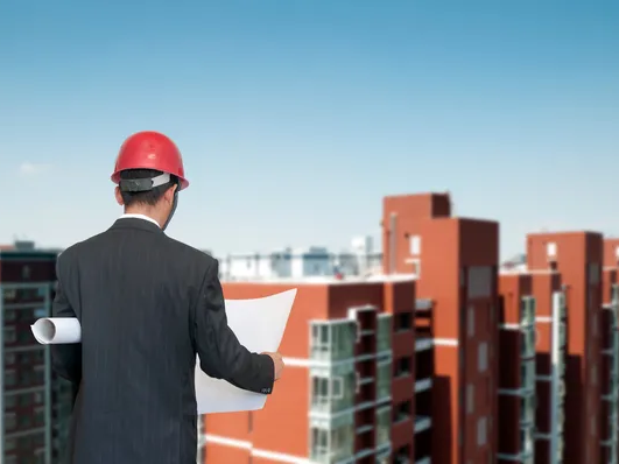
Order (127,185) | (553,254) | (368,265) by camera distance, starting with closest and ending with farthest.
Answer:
(127,185) < (553,254) < (368,265)

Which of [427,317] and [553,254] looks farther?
[553,254]

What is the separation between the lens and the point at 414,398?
98.7 ft

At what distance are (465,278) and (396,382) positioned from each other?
6.69 m

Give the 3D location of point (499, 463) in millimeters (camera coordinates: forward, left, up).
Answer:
(37540, -10337, -12589)

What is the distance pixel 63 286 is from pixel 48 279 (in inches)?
2342

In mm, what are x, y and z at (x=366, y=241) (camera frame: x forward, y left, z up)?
(49878, -4130, -718)

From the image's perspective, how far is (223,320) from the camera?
2.77m

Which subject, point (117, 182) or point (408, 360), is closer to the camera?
point (117, 182)

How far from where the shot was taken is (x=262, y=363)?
2.95m

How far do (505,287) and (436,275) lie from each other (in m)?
7.05

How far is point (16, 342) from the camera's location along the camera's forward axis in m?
55.6

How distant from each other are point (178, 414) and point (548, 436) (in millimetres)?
43422

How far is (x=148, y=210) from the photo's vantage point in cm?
298

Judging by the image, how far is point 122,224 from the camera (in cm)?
292

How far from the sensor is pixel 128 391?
110 inches

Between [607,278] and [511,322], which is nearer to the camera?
[511,322]

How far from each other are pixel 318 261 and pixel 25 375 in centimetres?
3200

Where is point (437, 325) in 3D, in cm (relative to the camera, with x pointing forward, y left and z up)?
(3165, -588, -430)

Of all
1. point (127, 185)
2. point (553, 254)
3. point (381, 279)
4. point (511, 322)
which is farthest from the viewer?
point (553, 254)

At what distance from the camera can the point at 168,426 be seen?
9.16ft

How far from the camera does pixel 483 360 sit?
33.9 meters

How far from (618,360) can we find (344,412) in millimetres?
32575
